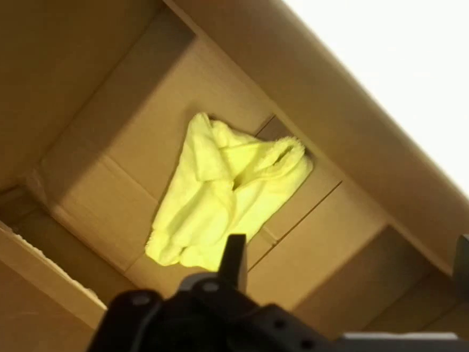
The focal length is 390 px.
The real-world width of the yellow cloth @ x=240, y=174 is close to 4.7 inches.
